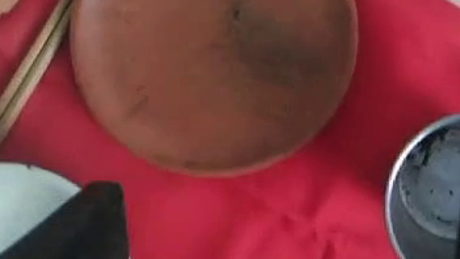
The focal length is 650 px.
Question: Looking down the gripper's axis, how far ahead of the tips is the plate at (214,29)? Use cm. Digits only.
Answer: 22.2

Question: Right or left: which way to slide the gripper toward the plate at (214,29)?
Answer: left

